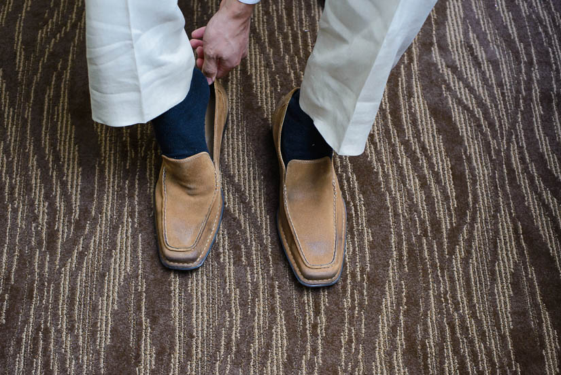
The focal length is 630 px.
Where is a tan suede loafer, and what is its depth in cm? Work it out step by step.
Position in the image: (309, 213)
Edge pixels: (286, 94), (324, 285)
Apparent span = sqrt((324 - 286)^2 + (285 - 94)^2) = 195 px
Physical span ≈ 28.3 cm
Distance from the camera = focal length * physical span / apparent span = 630 * 28.3 / 195 = 91.4 cm
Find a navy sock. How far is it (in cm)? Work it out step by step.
Position in the image: (185, 122)
Edge pixels: (171, 157), (203, 75)
Apparent span = sqrt((203 - 171)^2 + (157 - 75)^2) = 88 px
Physical span ≈ 12.2 cm
Distance from the camera = focal length * physical span / apparent span = 630 * 12.2 / 88 = 87.3 cm
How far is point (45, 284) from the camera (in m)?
0.913
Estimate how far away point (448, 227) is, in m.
0.992
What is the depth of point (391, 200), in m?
1.002
